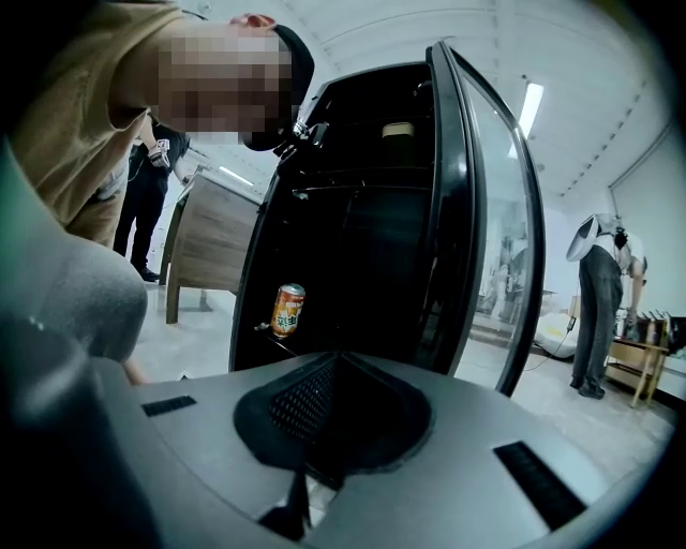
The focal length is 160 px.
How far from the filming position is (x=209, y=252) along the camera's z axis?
25.01 inches

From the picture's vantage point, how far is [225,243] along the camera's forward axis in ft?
2.300

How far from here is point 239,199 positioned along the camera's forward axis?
71.6 cm

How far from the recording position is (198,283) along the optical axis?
0.612 m

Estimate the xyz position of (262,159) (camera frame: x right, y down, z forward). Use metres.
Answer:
(-2.104, -2.831, 3.365)

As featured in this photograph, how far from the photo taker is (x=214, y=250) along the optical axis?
657 millimetres

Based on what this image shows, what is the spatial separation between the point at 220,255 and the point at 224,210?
22.5cm

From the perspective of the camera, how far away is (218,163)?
10.352 feet

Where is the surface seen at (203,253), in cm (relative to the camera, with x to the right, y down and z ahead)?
(-66.1, -7.7, 60.8)

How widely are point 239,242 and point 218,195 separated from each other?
26.6cm

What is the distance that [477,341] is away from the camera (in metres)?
1.784

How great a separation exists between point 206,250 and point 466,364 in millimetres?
1814

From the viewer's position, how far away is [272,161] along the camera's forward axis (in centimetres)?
344.2

